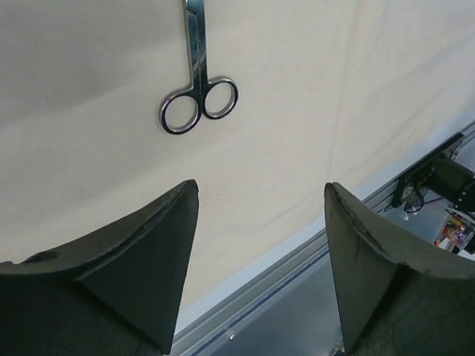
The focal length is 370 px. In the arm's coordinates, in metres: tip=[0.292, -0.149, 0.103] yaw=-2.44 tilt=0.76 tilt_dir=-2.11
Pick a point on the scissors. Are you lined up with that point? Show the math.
Scissors: at (200, 85)
Spot straight below the gripper: (161, 104)
Gap right in the image ≈ 0.024 m
Gap up in the image ≈ 0.003 m
Image right, in the arm's axes = (cos(yaw), sin(yaw)) = (cos(-2.44), sin(-2.44)) = (-0.764, -0.645)
Image up, in the arm's axes = (-sin(yaw), cos(yaw)) = (0.645, -0.764)
Move = gap right × image right + gap up × image up = 0.024 × (-0.764, -0.645) + 0.003 × (0.645, -0.764) = (-0.016, -0.018) m
Target = tip + move = (0.292, -0.149) + (-0.016, -0.018) = (0.276, -0.167) m
Distance to move = √((-0.016)² + (-0.018)²) = 0.024 m
Lined up (within 0.02 m)? 0.024 ≥ 0.02, so no
